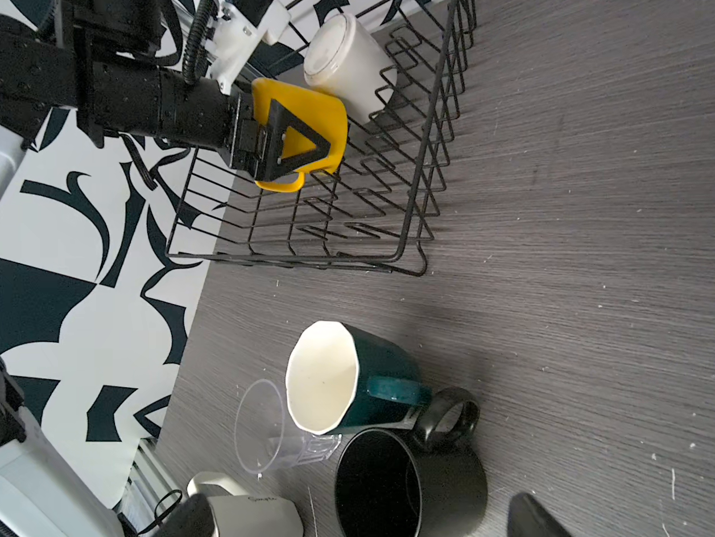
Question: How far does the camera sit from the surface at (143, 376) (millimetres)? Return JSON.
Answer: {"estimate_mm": 714}

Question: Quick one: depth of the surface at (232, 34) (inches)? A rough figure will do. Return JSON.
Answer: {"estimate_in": 13}

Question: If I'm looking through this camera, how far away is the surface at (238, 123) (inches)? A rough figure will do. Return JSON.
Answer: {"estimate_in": 14}

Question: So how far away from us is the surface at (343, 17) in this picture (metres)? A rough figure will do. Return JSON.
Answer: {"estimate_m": 0.43}

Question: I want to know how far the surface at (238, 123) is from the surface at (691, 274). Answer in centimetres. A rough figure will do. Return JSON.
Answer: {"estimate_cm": 36}

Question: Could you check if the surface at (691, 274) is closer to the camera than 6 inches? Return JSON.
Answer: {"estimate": false}

